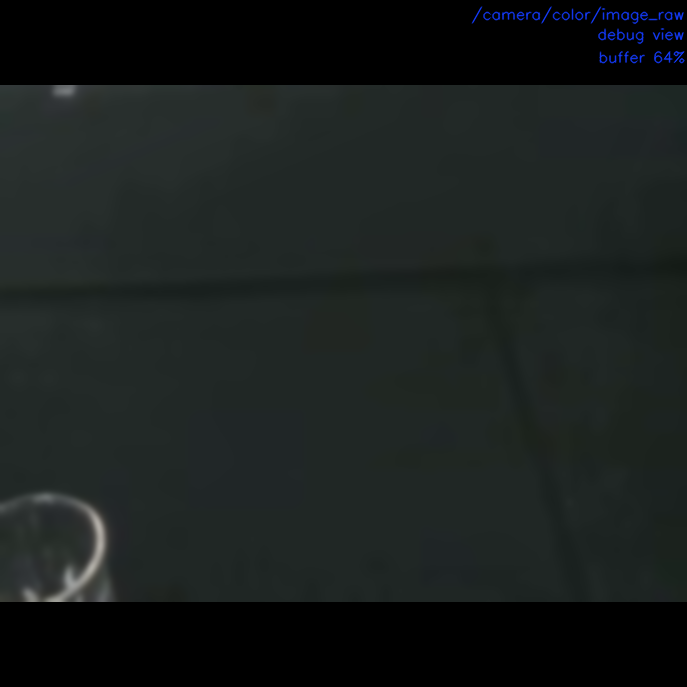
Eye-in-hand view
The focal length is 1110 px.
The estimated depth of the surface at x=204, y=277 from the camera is 0.80 metres.
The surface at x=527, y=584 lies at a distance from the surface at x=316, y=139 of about 0.47 metres.
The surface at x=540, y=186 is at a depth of 0.89 metres.
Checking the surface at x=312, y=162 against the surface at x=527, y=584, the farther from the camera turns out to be the surface at x=312, y=162.
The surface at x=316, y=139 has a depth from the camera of 0.95 metres.
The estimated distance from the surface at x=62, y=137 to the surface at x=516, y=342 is 0.44 metres.
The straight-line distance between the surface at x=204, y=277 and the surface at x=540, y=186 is 0.28 metres.
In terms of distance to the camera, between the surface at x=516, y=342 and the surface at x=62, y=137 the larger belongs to the surface at x=62, y=137.
